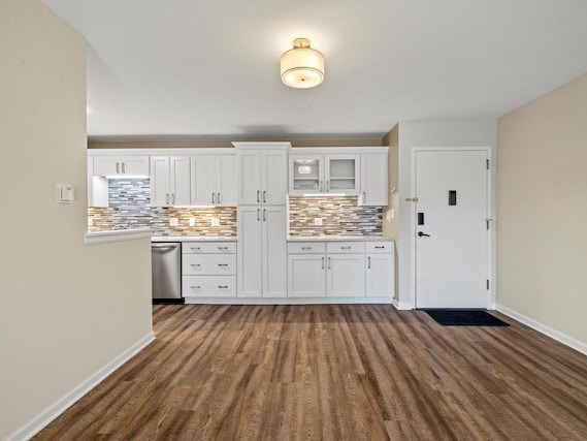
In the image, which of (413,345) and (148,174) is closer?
(413,345)

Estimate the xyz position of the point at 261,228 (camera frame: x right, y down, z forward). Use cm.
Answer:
(-44, 12, 393)

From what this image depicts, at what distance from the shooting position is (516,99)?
9.46 feet

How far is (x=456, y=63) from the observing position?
2206 millimetres

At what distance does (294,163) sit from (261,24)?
2429 millimetres

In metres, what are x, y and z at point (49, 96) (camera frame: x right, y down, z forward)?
(-1.47, -0.75, 1.75)

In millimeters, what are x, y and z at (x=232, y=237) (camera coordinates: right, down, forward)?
(-949, 262, 4450)

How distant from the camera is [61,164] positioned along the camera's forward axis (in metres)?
1.83

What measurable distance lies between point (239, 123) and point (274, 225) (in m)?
1.45

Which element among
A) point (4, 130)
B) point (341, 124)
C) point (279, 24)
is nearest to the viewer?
point (4, 130)

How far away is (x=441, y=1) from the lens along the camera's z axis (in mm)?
1571

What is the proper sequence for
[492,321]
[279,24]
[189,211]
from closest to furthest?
[279,24] < [492,321] < [189,211]

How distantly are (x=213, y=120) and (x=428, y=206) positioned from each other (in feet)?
9.89

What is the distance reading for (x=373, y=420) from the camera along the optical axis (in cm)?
162

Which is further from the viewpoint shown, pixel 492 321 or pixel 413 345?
pixel 492 321

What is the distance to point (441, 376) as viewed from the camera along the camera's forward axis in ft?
6.74

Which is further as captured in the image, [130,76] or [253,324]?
[253,324]

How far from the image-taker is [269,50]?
2071mm

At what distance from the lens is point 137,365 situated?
7.65 feet

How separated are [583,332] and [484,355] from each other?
0.92 meters

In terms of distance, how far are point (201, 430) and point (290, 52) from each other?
241cm

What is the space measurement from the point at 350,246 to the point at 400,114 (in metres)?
1.81

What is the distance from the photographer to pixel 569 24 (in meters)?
1.74
